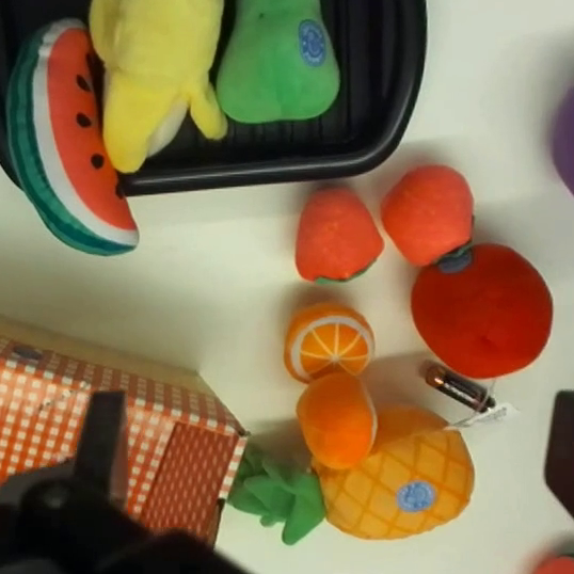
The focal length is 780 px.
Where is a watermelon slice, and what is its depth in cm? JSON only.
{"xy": [63, 168], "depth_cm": 41.6}
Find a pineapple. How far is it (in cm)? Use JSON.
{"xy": [395, 496], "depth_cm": 47.9}
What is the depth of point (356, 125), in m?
0.463
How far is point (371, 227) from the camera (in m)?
0.461
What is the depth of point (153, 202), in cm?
49.5
